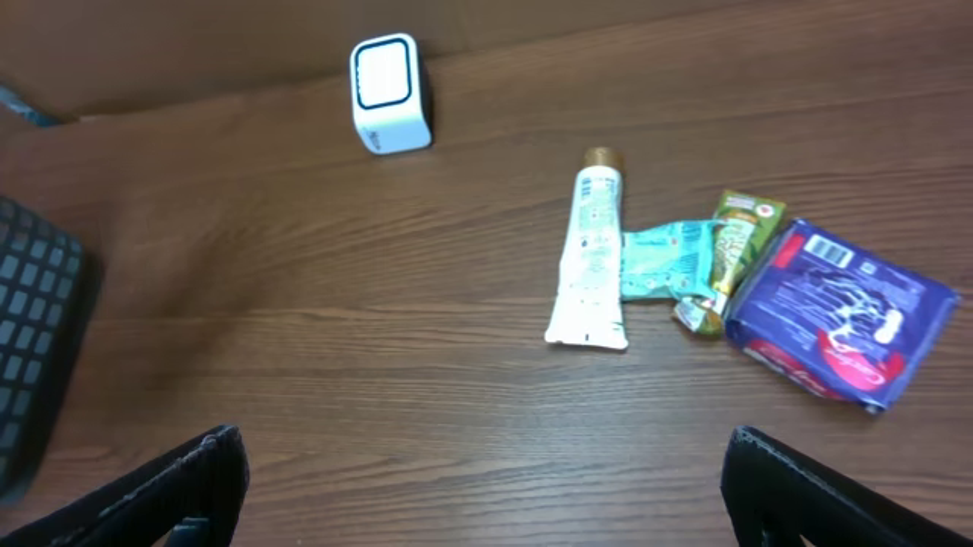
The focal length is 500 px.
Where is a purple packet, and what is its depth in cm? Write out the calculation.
Position in the image: (836, 316)
Endpoints: (797, 382), (873, 255)
Apparent size = √((873 − 797)² + (382 − 255)²) = 148 px
Actual size ≈ 12.0 cm
Distance from the camera = focal length × actual size ÷ apparent size = 500 × 12.0 ÷ 148 = 40.5 cm
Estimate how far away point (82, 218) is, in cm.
76.1
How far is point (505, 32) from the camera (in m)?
0.667
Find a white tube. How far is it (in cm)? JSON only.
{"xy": [586, 318], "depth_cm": 46.9}
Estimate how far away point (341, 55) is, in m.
0.726
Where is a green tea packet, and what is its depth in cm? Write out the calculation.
Position in the image: (748, 215)
Endpoints: (699, 332), (755, 198)
Apparent size = √((755 − 699)² + (332 − 198)²) = 145 px
Actual size ≈ 13.6 cm
Distance from the camera = focal length × actual size ÷ apparent size = 500 × 13.6 ÷ 145 = 46.9 cm
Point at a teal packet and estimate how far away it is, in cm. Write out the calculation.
Position in the image: (666, 251)
Endpoints: (622, 260), (712, 260)
Apparent size = 712 − 622 = 90 px
Actual size ≈ 8.1 cm
Distance from the camera = focal length × actual size ÷ apparent size = 500 × 8.1 ÷ 90 = 45.0 cm
